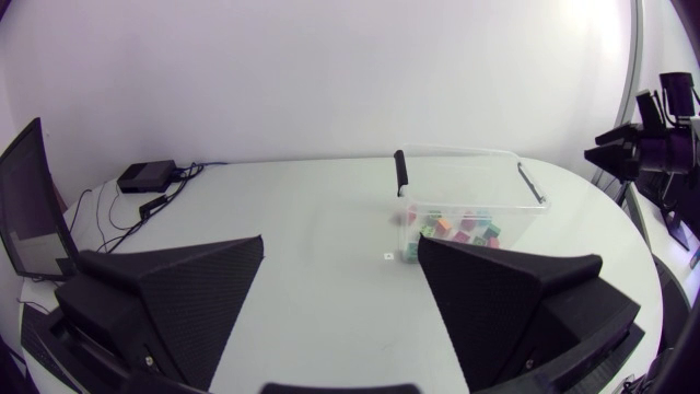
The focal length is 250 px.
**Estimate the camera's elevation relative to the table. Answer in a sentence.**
The camera is at 0.411 m.

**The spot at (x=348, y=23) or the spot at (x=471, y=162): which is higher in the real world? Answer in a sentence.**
It's the spot at (x=348, y=23).

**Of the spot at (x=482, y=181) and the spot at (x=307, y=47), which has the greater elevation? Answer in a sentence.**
The spot at (x=307, y=47) is higher.

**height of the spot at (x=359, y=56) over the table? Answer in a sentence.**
Its height is 0.316 m.

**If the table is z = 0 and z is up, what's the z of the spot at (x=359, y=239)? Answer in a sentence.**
Its height is 0.000 m.

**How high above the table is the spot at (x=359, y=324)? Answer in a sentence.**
It's 0.000 m up.

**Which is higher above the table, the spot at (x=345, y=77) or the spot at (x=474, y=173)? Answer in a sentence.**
It's the spot at (x=345, y=77).

